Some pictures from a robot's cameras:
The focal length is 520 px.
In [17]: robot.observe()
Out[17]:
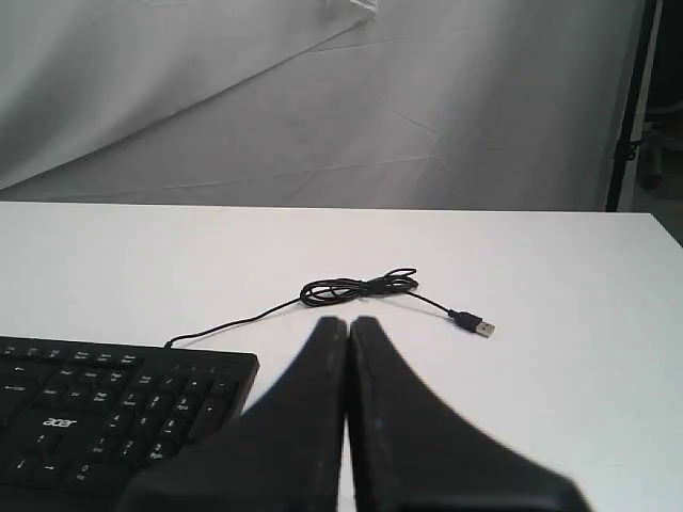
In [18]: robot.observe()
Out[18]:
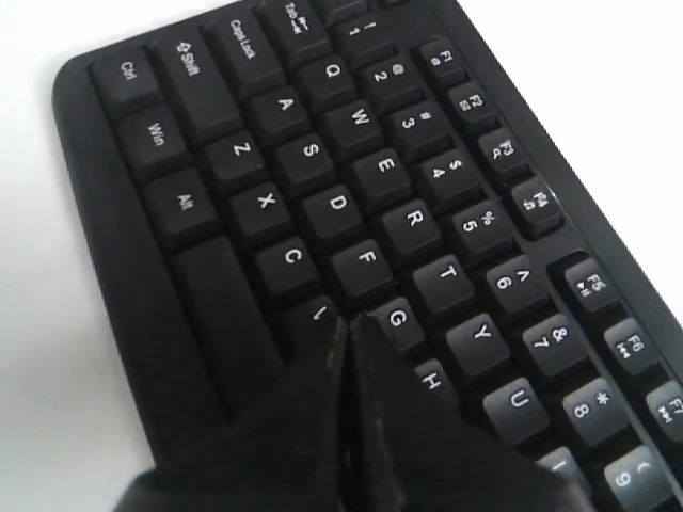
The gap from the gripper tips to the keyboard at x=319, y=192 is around 60mm.
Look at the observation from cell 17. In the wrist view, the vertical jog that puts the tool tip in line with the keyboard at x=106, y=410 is 157mm down.
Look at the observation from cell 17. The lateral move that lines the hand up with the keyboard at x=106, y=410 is 153mm left.
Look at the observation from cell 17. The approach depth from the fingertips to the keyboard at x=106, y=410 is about 187mm.
